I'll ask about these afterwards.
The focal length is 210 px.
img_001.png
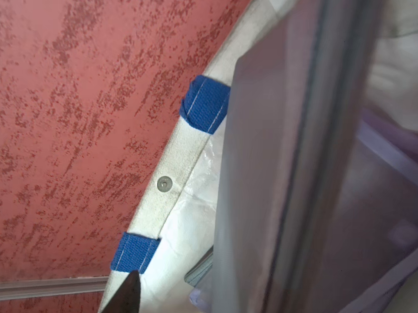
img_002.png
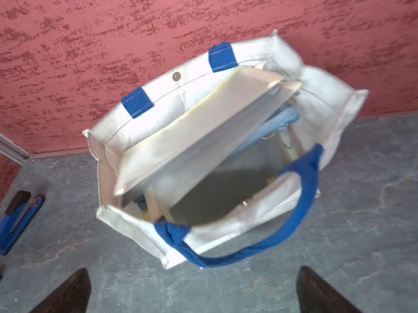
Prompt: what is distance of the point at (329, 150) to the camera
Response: about 231 mm

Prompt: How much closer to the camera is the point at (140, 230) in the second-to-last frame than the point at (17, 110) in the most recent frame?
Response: 342 mm

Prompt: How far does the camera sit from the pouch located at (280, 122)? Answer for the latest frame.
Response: about 246 mm

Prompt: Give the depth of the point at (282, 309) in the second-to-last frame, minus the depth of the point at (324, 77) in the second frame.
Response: -176 mm

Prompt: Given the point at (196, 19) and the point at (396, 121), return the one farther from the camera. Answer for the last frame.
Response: the point at (396, 121)

